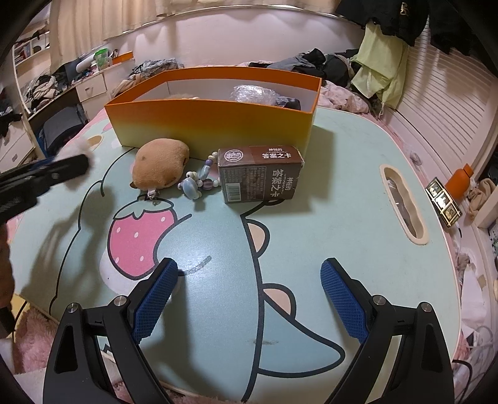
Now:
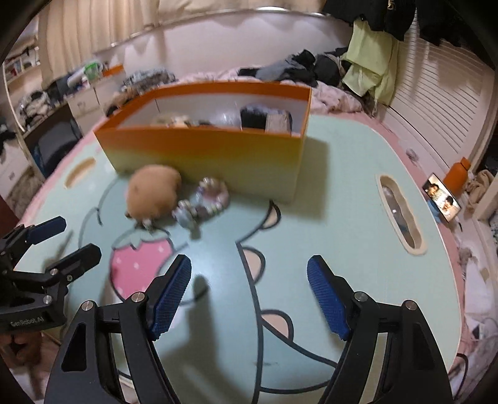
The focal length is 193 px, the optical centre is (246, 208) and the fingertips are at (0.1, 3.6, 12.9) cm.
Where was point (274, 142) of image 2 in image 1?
[285, 117]
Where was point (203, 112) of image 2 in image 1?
[213, 94]
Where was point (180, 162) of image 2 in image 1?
[189, 137]
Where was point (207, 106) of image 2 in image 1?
[217, 89]
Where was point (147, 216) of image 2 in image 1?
[153, 186]
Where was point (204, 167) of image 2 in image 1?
[213, 142]
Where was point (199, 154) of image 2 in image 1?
[209, 127]
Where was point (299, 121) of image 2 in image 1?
[308, 105]
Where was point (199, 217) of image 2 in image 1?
[205, 189]
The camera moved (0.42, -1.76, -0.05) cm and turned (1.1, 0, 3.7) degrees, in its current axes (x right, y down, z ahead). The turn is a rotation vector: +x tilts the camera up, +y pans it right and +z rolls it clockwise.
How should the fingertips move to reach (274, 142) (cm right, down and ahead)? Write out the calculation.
Match in image 1: (285, 117)
Lens distortion: too large to triangulate
Depth by eye ≈ 11.9 cm
Right of the camera ≈ 1.8 cm
Down from the camera ≈ -4.3 cm
Offset = (right, down, depth) - fingertips = (1.8, -4.3, 11.9) - (0.1, 3.6, 12.9) = (1.7, -7.9, -1.0) cm
Is that point where the fingertips would close? no
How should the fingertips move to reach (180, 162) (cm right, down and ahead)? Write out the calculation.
Match in image 1: (189, 137)
Lens distortion: too large to triangulate
Depth by eye ≈ 16.2 cm
Right of the camera ≈ -5.9 cm
Down from the camera ≈ -4.1 cm
Offset = (right, down, depth) - fingertips = (-5.9, -4.1, 16.2) - (0.1, 3.6, 12.9) = (-6.0, -7.7, 3.3) cm
Is that point where the fingertips would close? no
